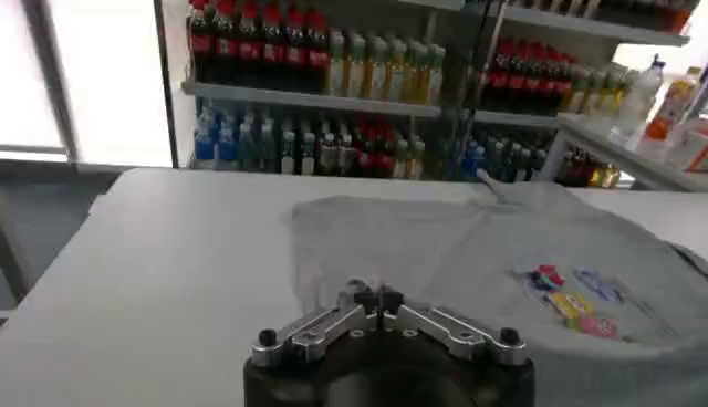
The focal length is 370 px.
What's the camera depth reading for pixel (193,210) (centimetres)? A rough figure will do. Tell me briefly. Somewhere near 46 cm.
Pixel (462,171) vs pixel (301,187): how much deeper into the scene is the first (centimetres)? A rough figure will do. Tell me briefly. It's 97 cm farther away.
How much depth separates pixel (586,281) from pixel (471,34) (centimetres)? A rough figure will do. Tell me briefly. 72 cm, approximately.
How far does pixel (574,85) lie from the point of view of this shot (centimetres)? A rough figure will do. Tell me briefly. Its depth is about 144 cm.
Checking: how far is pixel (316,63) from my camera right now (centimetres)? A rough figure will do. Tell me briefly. The depth is 120 cm.
